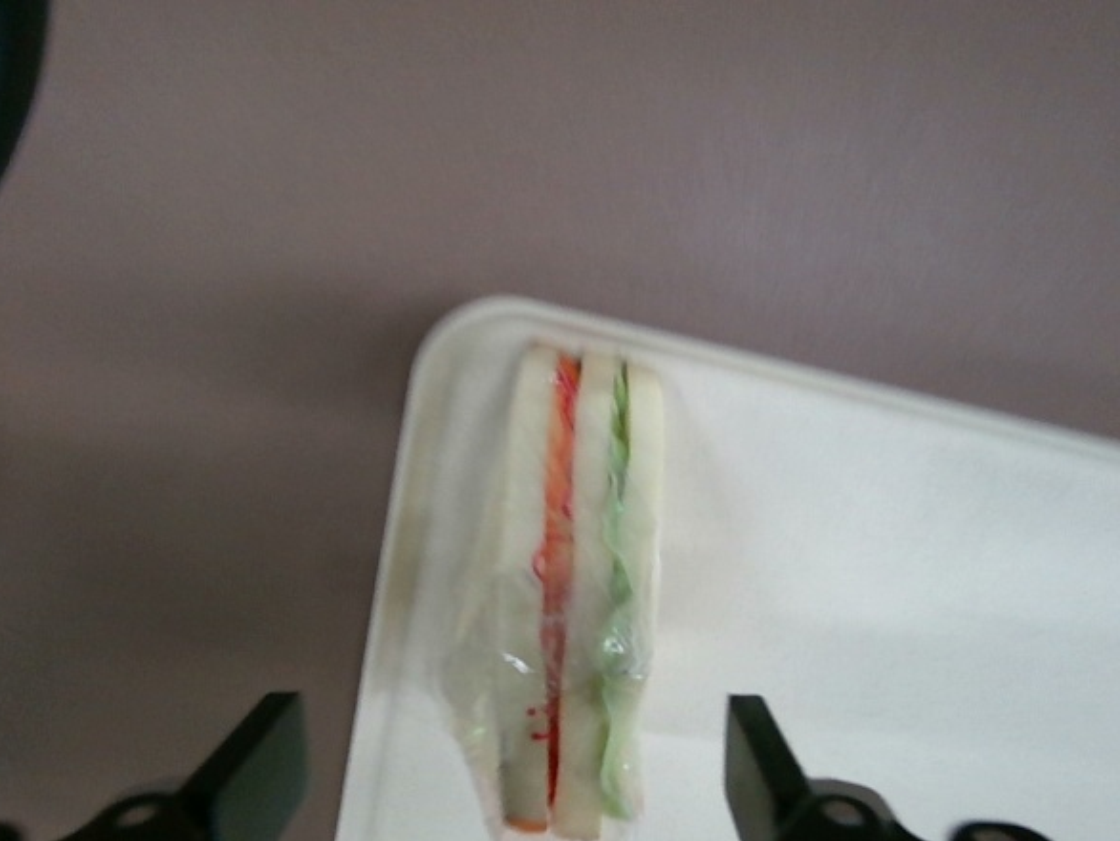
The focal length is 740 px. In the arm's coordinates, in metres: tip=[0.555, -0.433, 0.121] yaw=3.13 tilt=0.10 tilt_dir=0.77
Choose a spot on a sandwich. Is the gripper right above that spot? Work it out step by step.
Sandwich: pixel (572, 604)
Going straight down, the gripper lands at: (542, 623)
Error right in the picture ≈ 0.008 m
Error up in the picture ≈ 0.004 m
Picture right, in the arm's axes = (cos(yaw), sin(yaw)) = (cos(3.13), sin(3.13)) = (-1.000, 0.012)
Picture up, in the arm's axes = (-sin(yaw), cos(yaw)) = (-0.012, -1.000)
Move = error right × picture right + error up × picture up = 0.008 × (-1.000, 0.012) + 0.004 × (-0.012, -1.000) = (-0.008, -0.004) m
Goal = tip + move = (0.555, -0.433) + (-0.008, -0.004) = (0.547, -0.437) m
Length of the move = √((-0.008)² + (-0.004)²) = 0.009 m
Lined up (within 0.02 m)? 0.009 < 0.02, so yes
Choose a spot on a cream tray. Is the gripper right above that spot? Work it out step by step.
Cream tray: pixel (918, 631)
Going straight down, the gripper lands at: (542, 623)
Error right in the picture ≈ 0.133 m
Error up in the picture ≈ -0.036 m
Picture right, in the arm's axes = (cos(yaw), sin(yaw)) = (cos(3.13), sin(3.13)) = (-1.000, 0.012)
Picture up, in the arm's axes = (-sin(yaw), cos(yaw)) = (-0.012, -1.000)
Move = error right × picture right + error up × picture up = 0.133 × (-1.000, 0.012) + (-0.036) × (-0.012, -1.000) = (-0.133, 0.038) m
Goal = tip + move = (0.555, -0.433) + (-0.133, 0.038) = (0.422, -0.395) m
Length of the move = √((-0.133)² + 0.038²) = 0.138 m
Lined up (within 0.02 m)? 0.138 ≥ 0.02, so no
